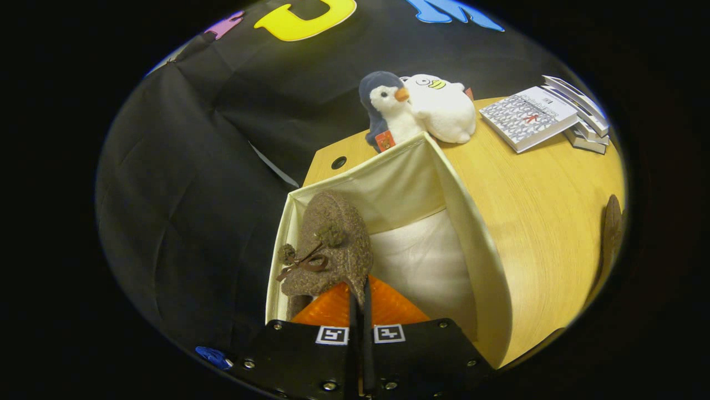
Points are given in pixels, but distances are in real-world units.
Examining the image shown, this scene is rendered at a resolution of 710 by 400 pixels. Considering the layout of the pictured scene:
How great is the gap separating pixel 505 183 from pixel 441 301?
249 millimetres

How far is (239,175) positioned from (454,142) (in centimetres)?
79.1

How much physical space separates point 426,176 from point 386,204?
68 mm

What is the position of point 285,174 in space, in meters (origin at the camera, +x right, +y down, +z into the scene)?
(-0.402, -0.202, 0.920)

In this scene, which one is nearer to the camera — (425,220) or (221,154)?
(425,220)

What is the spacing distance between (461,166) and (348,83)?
1.432 feet

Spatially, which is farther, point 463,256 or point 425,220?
point 425,220

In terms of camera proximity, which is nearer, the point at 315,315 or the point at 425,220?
the point at 315,315

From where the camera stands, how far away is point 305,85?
0.454m

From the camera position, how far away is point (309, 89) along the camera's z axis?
465mm

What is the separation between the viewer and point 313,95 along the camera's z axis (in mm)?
489

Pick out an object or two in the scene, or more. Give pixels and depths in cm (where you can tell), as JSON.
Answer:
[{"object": "brown knitted shoe", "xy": [329, 246], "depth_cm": 13.5}, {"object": "open cream fabric storage box", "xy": [471, 234]}, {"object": "plush penguin", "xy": [385, 109], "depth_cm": 27.9}, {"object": "wooden worktop", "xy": [544, 194]}, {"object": "white plush toy", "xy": [443, 109], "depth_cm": 27.1}]

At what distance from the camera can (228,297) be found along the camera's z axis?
50.0 cm

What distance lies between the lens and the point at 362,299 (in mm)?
103

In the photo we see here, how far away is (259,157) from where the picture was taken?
2.508 ft

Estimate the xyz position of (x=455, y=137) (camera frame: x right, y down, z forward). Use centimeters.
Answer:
(19.8, -16.6, 31.6)

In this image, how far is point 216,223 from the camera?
55.8cm

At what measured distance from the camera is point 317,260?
132 millimetres
